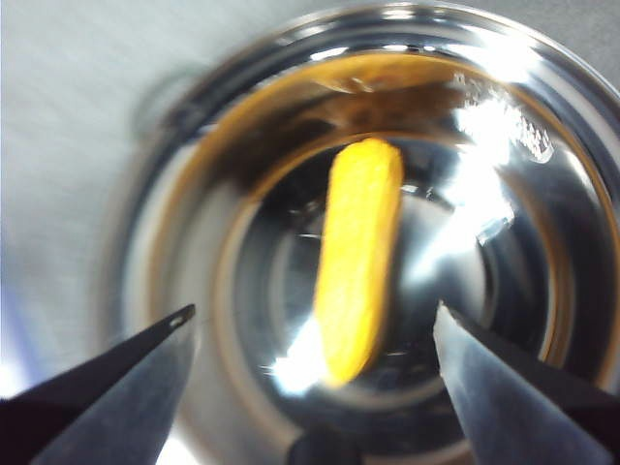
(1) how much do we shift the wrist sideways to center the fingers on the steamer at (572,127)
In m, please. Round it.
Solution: 0.11m right.
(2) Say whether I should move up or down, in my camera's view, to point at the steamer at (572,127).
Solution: Up.
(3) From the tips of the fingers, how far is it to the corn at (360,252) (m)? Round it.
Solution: 0.09m.
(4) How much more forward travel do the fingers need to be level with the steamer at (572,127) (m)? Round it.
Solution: 0.07m.
